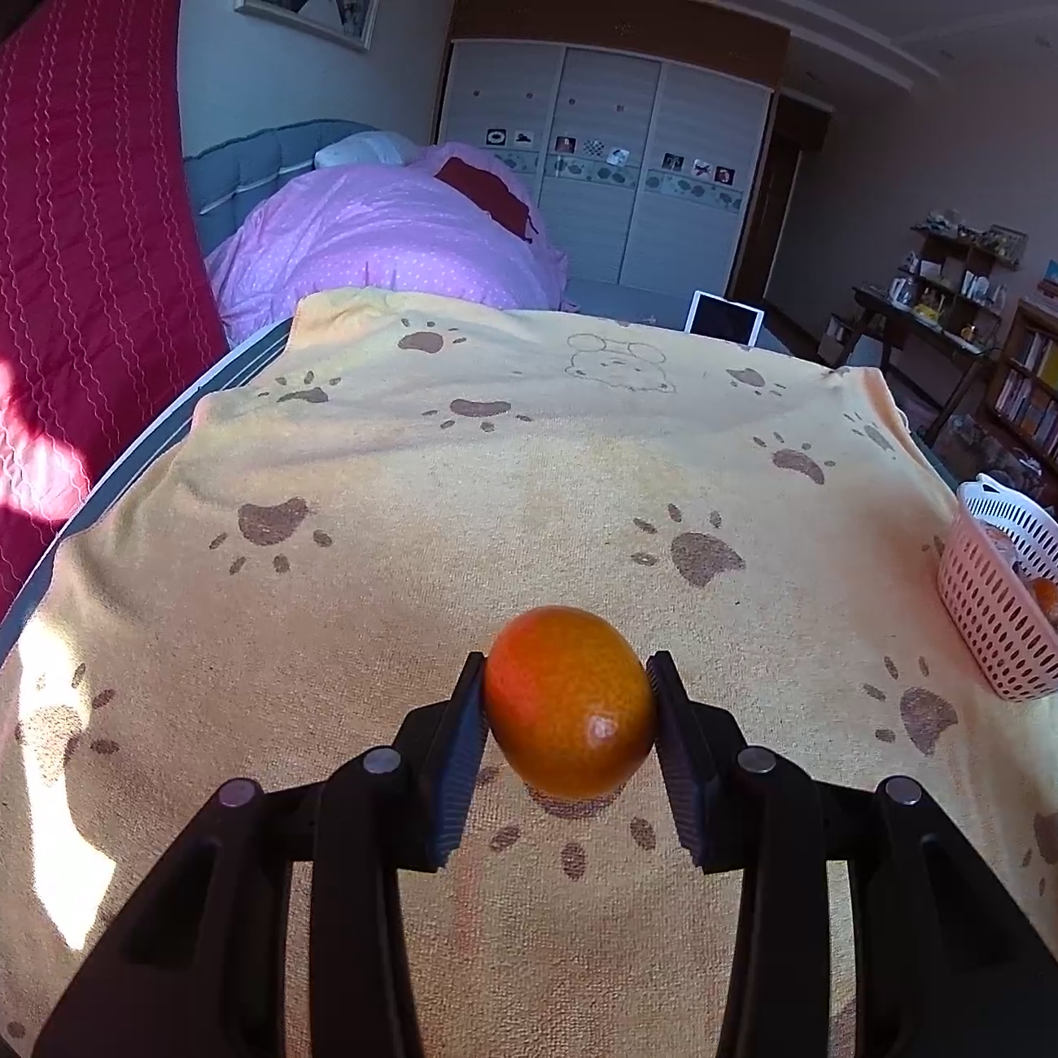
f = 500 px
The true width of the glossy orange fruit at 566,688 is 0.035 m.
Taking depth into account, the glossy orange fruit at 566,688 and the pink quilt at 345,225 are 1.265 m apart.
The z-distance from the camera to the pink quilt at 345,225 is 0.942 m.
